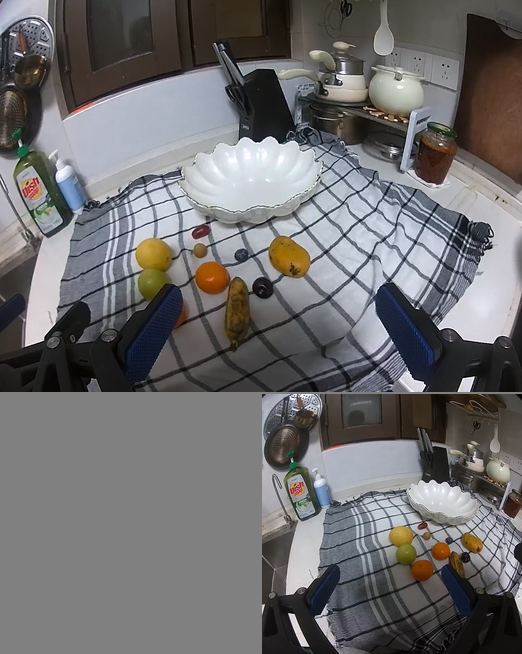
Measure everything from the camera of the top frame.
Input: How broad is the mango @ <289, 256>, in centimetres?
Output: 4.7 cm.
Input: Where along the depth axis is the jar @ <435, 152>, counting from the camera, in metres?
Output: 0.458 m.
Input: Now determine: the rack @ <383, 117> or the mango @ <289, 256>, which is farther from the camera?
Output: The rack.
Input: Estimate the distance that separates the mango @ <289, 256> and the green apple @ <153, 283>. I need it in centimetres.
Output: 19.3 cm.
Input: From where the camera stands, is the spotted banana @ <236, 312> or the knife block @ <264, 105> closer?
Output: The spotted banana.
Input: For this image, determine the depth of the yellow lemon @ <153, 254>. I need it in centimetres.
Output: 30.8 cm.
